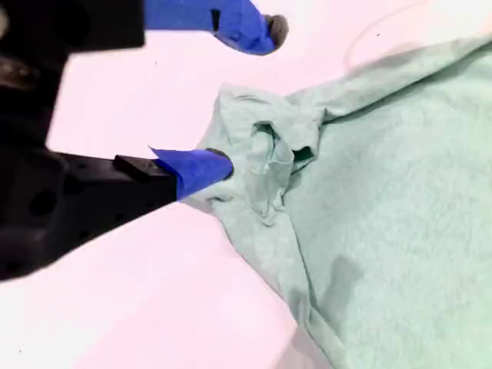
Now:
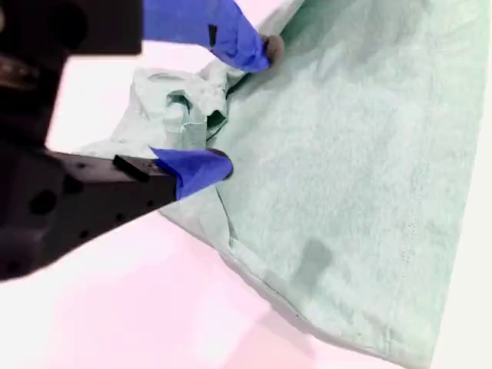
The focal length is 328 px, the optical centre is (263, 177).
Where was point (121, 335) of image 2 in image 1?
[233, 348]
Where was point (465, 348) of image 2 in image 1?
out of view
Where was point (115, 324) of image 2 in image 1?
[224, 334]
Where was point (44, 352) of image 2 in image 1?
[149, 356]
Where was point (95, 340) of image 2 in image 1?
[204, 349]
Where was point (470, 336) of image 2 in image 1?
out of view
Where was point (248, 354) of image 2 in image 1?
out of view
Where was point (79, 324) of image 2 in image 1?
[183, 330]
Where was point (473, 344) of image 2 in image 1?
out of view
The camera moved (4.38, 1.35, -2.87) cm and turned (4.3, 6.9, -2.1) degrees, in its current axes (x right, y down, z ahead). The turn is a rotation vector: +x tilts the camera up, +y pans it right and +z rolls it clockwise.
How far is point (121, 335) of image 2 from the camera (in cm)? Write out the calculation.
Same point in image 1: (233, 348)
Lens distortion: too large to triangulate
Estimated depth ≈ 21.0 cm
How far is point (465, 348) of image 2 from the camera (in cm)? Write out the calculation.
Same point in image 1: out of view, so can't triangulate
Estimated depth ≈ 12.2 cm
